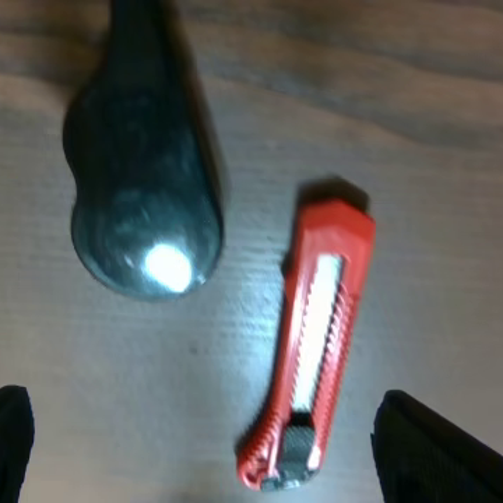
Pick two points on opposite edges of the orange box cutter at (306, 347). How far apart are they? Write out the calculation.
Physical span: about 2.6 cm
Edges: (279, 340), (347, 358)
Span in the image = sqrt((347 - 279)^2 + (358 - 340)^2) = 70 px
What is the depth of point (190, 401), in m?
0.196
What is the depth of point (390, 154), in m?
0.138
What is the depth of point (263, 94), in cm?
13.0
